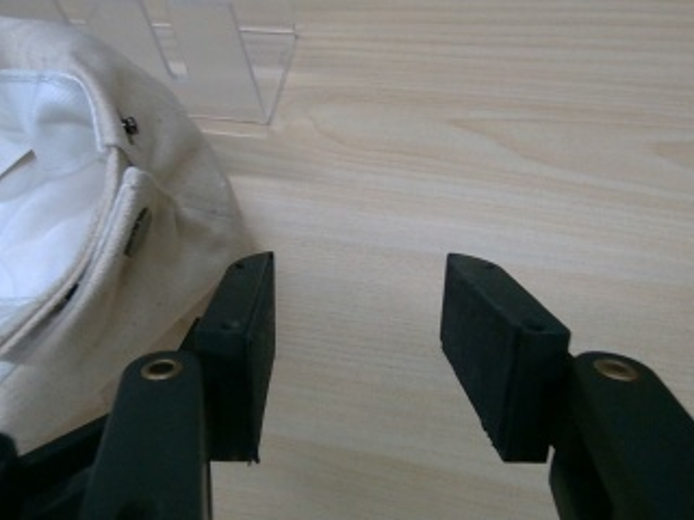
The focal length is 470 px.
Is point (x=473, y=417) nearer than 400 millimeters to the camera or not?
yes
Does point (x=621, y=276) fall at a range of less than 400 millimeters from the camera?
yes
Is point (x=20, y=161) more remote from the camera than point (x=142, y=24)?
yes
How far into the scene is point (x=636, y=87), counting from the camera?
221 millimeters
